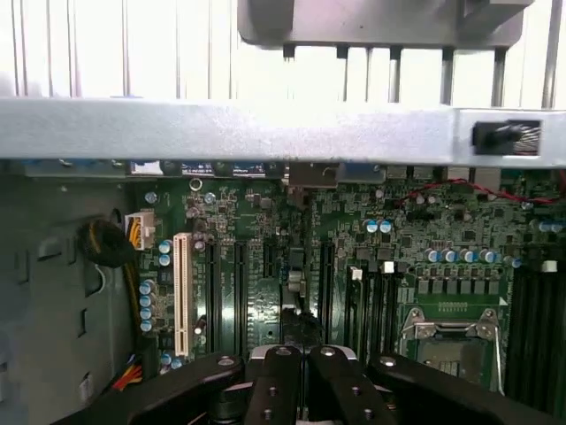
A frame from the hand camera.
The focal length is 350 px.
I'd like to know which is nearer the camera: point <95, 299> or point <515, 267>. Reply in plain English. Of point <95, 299> and point <515, 267>, the one in front from the camera's view is point <95, 299>.
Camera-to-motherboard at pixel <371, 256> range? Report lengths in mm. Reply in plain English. From where the picture was taken, the motherboard at pixel <371, 256> is about 251 mm away.
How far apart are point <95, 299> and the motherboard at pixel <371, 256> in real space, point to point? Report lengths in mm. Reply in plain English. Point <95, 299> and the motherboard at pixel <371, 256> are 183 mm apart.
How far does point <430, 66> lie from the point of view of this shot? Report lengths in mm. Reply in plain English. The camera sees point <430, 66> at a depth of 260 mm.
